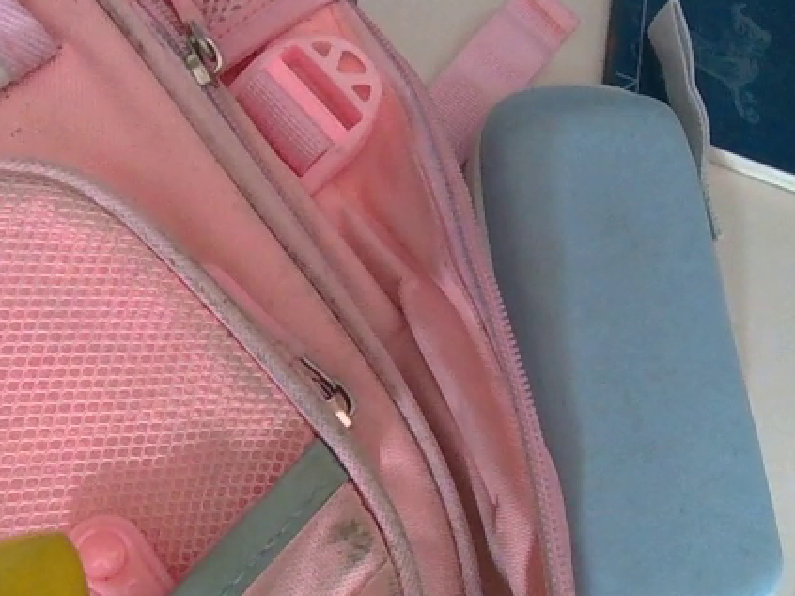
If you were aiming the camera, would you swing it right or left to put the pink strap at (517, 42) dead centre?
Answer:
right
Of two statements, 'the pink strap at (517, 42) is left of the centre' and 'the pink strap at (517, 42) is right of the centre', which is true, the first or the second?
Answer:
the second
